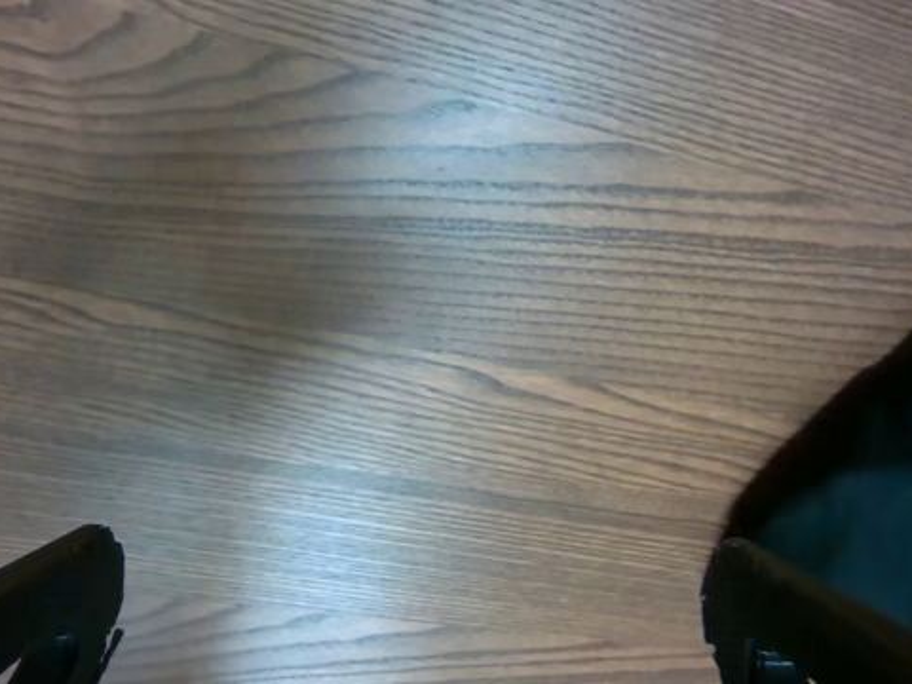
How far should the end effector advance along its axis to be level with the black fabric at (882,504) (mm)? Roughly is fine. Tell me briefly.
195 millimetres or so.
Is the black fabric at (882,504) further left than the gripper is? Return a boolean.
False
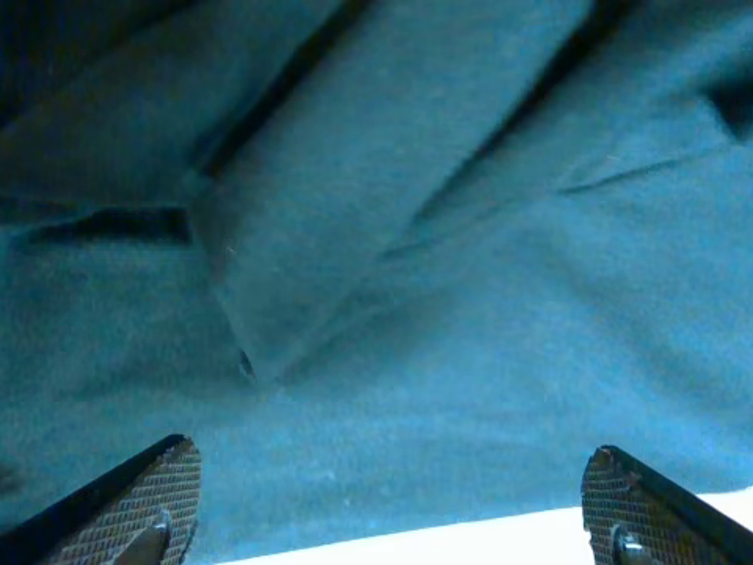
How far should the end effector advance along its axis to be level with the dark fabric at (410,244) (mm)? Roughly is fine. Tell me briefly.
57 millimetres or so.
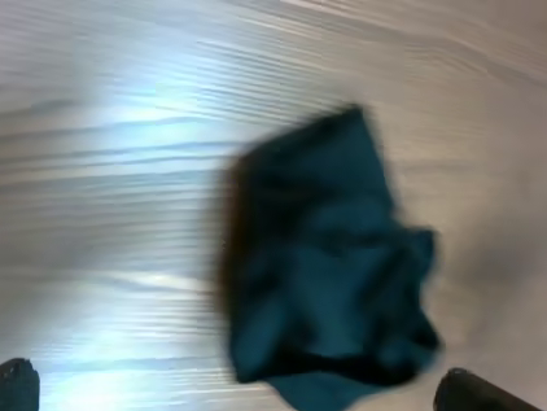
How far should the end effector advance along its axis to be level with the dark fabric at (335,337) (mm)? Roughly is fine. Tell me briefly.
157 millimetres or so.
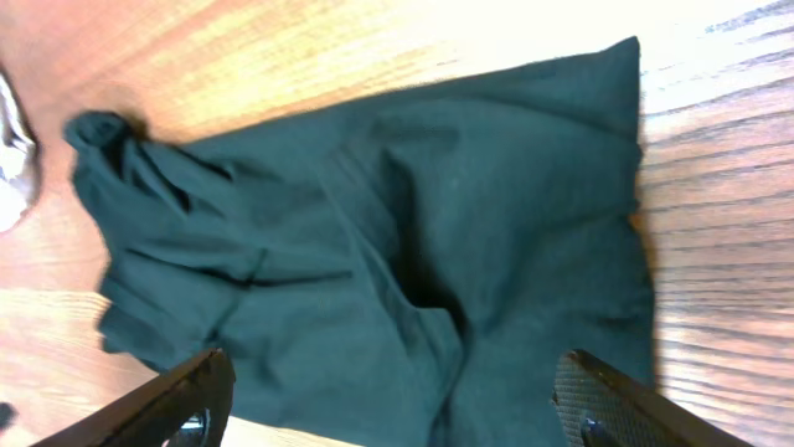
How far should the end effector advance along its axis to be level with the dark fabric at (381,241) (mm)? Roughly is fine. Tell me briefly.
129 millimetres or so.
